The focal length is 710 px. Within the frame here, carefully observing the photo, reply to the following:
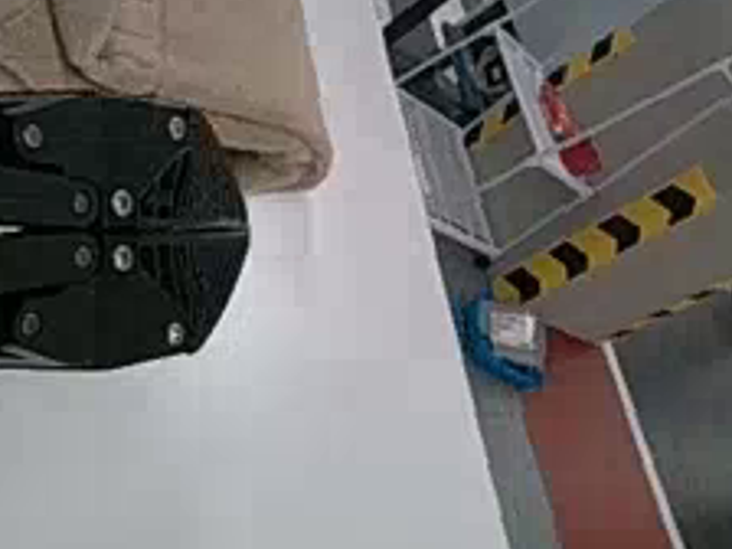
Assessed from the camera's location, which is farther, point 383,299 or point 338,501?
point 383,299

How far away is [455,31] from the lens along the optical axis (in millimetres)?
2880

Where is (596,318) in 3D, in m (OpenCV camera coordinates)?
(0.880, 0.170, 2.624)

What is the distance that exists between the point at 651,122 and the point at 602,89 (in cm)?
25.9

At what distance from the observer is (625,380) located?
118.40 inches

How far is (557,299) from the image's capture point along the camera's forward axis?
7.919 ft

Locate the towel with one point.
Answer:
[220, 1]

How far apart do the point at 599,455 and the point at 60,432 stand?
2445 millimetres

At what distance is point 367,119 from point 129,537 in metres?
0.357

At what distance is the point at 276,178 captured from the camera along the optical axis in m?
0.419

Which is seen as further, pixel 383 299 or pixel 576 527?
pixel 576 527

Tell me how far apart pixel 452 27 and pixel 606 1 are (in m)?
0.748

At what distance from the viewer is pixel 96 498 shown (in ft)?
0.926

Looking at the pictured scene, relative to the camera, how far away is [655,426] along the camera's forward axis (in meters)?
3.010

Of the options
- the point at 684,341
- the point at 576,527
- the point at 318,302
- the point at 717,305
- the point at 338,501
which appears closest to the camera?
the point at 338,501

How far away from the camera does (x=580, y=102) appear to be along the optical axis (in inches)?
91.71

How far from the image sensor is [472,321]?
213.3 centimetres

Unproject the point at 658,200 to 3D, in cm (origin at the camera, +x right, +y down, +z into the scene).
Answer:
(88.6, -22.1, 203.4)
